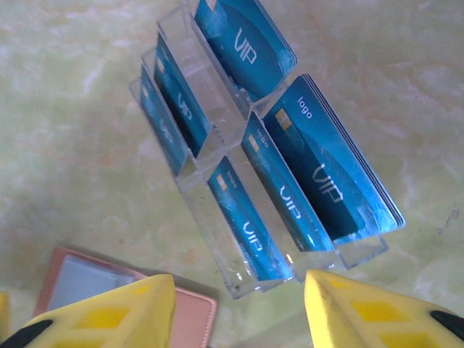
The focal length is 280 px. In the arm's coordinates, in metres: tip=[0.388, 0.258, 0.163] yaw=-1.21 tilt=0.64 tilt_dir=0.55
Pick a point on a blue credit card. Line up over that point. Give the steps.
Blue credit card: pixel (254, 54)
Spot straight below the gripper: (259, 256)
Offset right in the image ≈ 0.005 m
Offset up in the image ≈ 0.117 m
Image right, in the arm's axes = (cos(yaw), sin(yaw)) = (cos(-1.21), sin(-1.21)) = (0.353, -0.936)
Image up, in the arm's axes = (-sin(yaw), cos(yaw)) = (0.936, 0.353)
Move = offset right × image right + offset up × image up = 0.005 × (0.353, -0.936) + 0.117 × (0.936, 0.353) = (0.111, 0.037) m
Target = tip + move = (0.388, 0.258) + (0.111, 0.037) = (0.499, 0.295) m
Length of the move = √(0.111² + 0.037²) = 0.117 m
Lined up before moving (within 0.02 m)? 0.117 ≥ 0.02, so no
